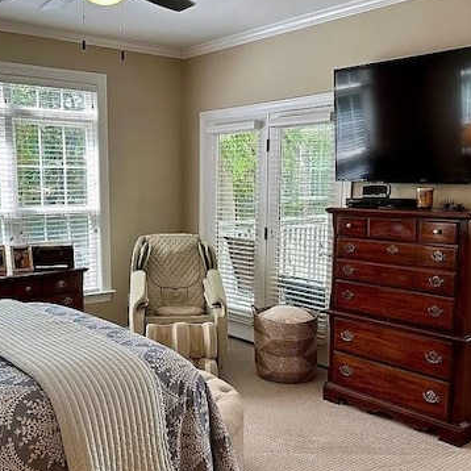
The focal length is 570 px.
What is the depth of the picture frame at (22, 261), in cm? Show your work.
Endpoints: (22, 244), (22, 273)
True size ≈ 22.8 cm
Apparent size = 273 - 244 = 29 px
Distance from the camera = focal length · true size / apparent size = 570 · 22.8 / 29 = 448.1 cm
